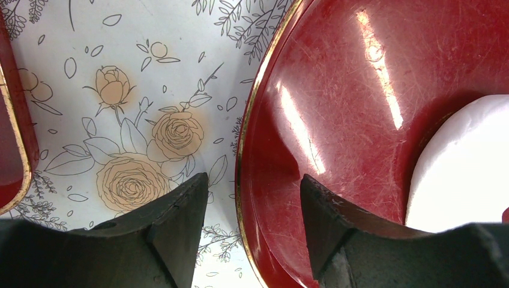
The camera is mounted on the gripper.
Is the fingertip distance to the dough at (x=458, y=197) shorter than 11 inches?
yes
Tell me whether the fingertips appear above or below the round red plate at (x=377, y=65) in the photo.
below
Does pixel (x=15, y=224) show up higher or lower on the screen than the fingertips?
lower
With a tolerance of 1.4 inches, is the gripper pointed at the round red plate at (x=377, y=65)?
no
